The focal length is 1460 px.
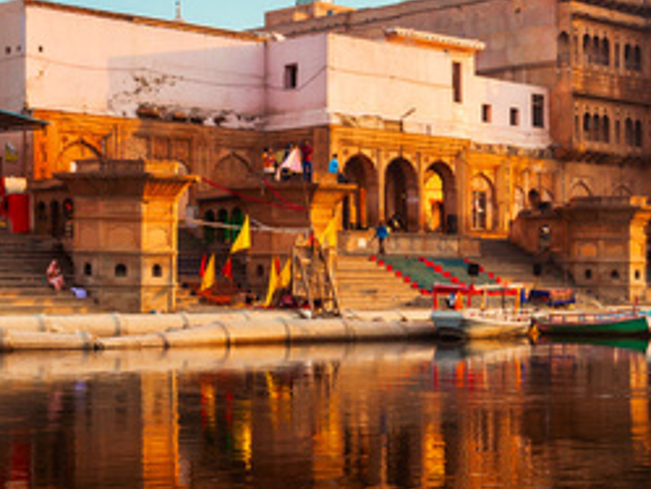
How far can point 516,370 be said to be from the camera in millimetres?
32806

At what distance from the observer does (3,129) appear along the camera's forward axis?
171 feet

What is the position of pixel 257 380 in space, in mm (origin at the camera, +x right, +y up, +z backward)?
(-1358, -2713, -29065)

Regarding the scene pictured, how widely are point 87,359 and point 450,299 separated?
784 inches

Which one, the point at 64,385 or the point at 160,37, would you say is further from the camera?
the point at 160,37

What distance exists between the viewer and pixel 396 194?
217ft

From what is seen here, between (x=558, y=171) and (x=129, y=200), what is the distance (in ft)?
109

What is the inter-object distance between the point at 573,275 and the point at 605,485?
47.2m

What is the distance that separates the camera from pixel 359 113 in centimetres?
6207

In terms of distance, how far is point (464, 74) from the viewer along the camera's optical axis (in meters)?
67.5

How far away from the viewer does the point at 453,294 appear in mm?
52679

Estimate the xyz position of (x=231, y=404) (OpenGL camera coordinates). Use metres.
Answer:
(-1.54, -2.61, -23.83)

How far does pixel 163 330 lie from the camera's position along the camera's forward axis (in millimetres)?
39387

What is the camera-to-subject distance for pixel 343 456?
17222 mm

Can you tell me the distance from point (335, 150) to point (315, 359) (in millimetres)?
25011

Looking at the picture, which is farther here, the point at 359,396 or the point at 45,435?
the point at 359,396

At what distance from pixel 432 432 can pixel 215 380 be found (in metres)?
9.68

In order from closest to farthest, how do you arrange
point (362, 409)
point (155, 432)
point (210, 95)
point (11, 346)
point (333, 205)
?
point (155, 432), point (362, 409), point (11, 346), point (333, 205), point (210, 95)

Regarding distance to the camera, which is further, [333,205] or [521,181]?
[521,181]

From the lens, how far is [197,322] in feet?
133

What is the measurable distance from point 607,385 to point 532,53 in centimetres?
4629

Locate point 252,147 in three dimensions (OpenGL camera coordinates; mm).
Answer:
(-3102, 4086, -61769)

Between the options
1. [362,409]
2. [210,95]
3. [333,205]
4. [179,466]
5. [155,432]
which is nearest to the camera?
[179,466]
